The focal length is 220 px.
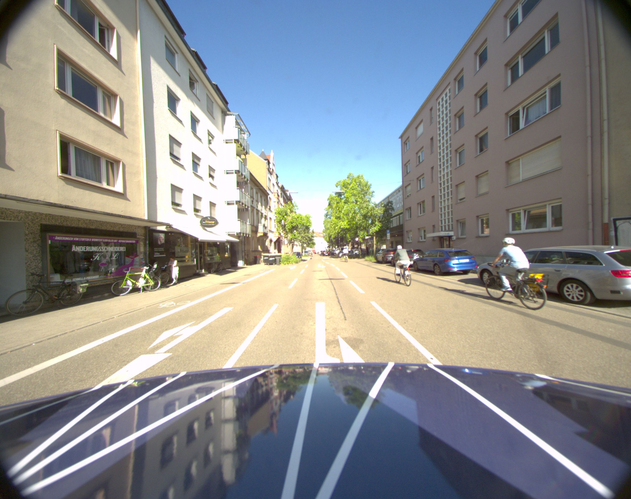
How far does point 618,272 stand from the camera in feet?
16.4

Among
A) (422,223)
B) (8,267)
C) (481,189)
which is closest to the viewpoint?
(8,267)

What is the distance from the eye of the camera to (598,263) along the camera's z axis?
17.6ft

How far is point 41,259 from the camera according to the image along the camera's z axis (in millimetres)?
6541

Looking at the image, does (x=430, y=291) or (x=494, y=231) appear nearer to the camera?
(x=430, y=291)

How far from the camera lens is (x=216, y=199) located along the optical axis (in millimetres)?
18256

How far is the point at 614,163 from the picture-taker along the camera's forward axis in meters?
8.13

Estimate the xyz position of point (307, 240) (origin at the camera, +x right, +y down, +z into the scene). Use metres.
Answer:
(-2.17, -2.71, 51.66)

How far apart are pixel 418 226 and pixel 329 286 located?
1824 cm

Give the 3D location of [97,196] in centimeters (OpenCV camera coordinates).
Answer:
(-825, -208, 833)

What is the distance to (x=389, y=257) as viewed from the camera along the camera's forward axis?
22000mm

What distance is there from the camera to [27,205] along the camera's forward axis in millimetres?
5483

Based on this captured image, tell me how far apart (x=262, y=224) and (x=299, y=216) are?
807cm

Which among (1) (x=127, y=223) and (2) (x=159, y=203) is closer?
(1) (x=127, y=223)

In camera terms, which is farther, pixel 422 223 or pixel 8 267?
pixel 422 223

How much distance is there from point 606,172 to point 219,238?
19.0 metres

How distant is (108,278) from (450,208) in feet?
71.8

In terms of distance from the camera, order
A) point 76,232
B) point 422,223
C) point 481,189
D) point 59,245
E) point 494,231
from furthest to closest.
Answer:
point 422,223 > point 481,189 > point 494,231 > point 76,232 > point 59,245

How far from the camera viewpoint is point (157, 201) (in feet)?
37.6

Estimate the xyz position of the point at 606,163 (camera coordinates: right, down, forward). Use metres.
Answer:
(10.82, -3.29, 8.28)

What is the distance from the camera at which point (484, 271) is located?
868 centimetres

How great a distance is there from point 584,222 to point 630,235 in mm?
1405

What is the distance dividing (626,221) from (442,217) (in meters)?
12.3
